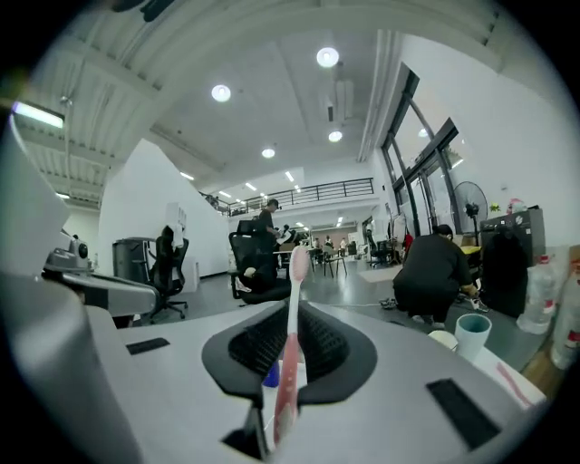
At what distance from the camera does the surface at (207, 179) appear? -> 764 centimetres.
How far back from the lens is the surface at (324, 119)? -> 440 centimetres.
Which is at a greater distance from the camera, the surface at (223, 259) or the surface at (325, 182)? -> The surface at (325, 182).
The surface at (235, 164) and the surface at (343, 272): which of them is farther from the lens? -> The surface at (235, 164).
depth of the surface at (340, 198) -> 592 centimetres.
